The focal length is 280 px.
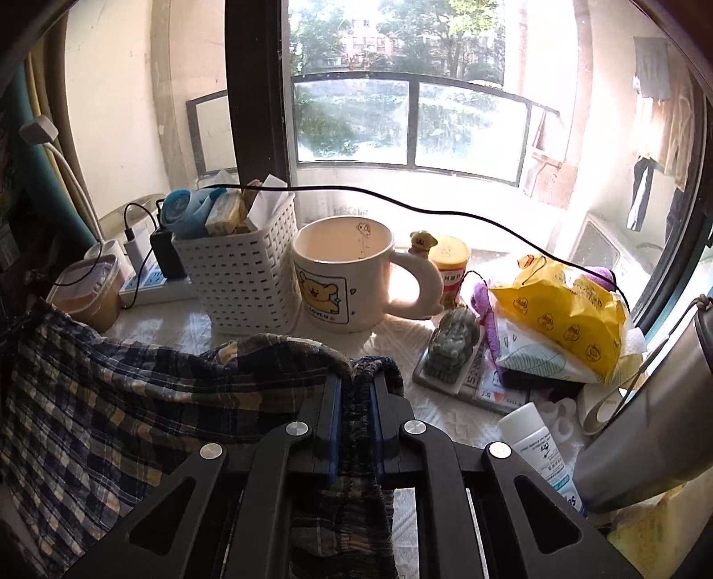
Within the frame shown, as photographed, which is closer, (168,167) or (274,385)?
(274,385)

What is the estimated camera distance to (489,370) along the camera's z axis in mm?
211

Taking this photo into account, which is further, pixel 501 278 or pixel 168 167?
pixel 168 167

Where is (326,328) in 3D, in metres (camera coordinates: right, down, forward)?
(-0.027, 0.022, 0.270)

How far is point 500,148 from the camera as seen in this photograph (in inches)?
13.02

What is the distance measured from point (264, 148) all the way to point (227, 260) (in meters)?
0.161

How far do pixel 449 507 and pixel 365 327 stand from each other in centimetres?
22.4

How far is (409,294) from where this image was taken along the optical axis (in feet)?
0.862

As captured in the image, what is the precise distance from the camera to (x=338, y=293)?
0.237 meters

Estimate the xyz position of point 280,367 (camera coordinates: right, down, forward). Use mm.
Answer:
(-38, 31, 133)

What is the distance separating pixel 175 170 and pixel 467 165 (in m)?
2.034

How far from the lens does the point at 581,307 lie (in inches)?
6.80

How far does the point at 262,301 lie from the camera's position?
0.786 ft

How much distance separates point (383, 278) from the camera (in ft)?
0.798

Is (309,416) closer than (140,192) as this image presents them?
Yes

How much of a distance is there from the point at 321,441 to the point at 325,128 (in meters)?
0.381

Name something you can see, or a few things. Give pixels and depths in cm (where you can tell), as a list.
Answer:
- yellow bag (566, 312): 18.1 cm
- white bottle (539, 446): 13.7 cm
- stone figurine (450, 348): 19.0 cm
- pants (112, 401)
- bear mug (343, 276): 22.6 cm

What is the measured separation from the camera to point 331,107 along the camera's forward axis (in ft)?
1.001
